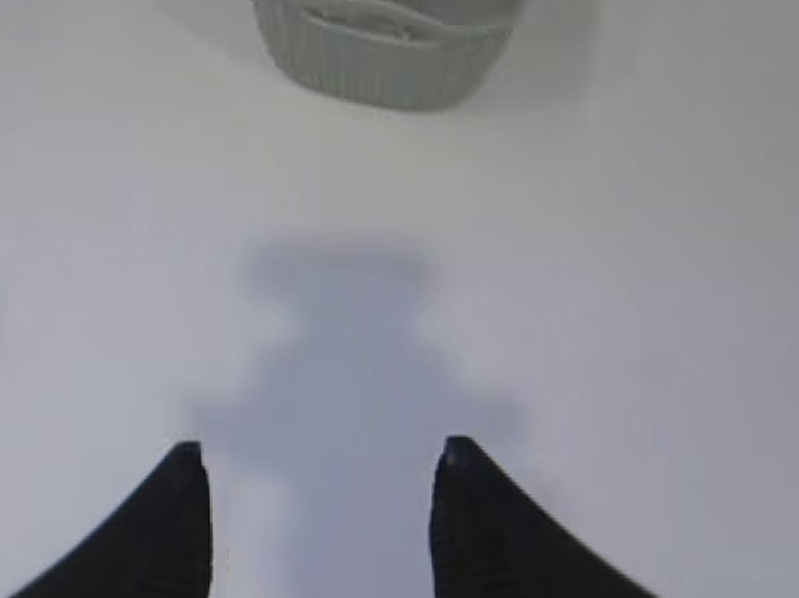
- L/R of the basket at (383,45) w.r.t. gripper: right
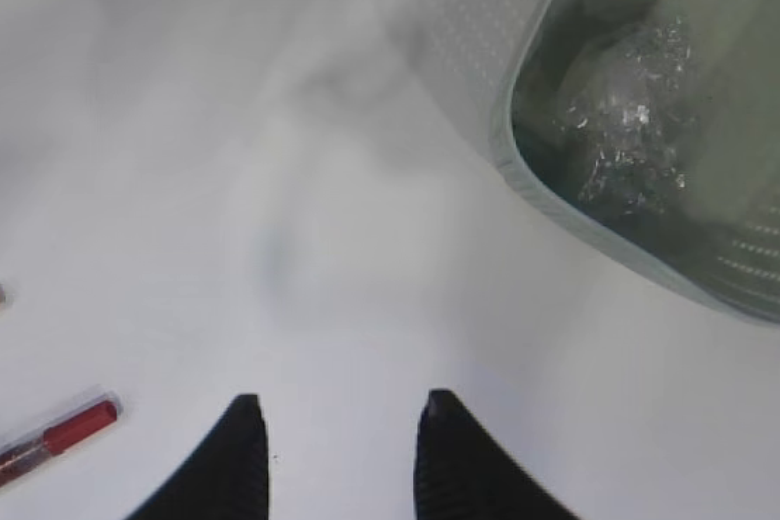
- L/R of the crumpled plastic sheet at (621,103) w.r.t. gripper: right
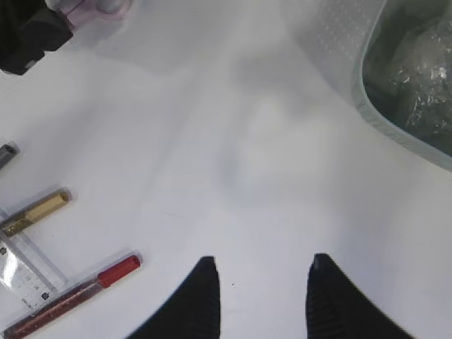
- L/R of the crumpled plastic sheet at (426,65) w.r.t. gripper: right
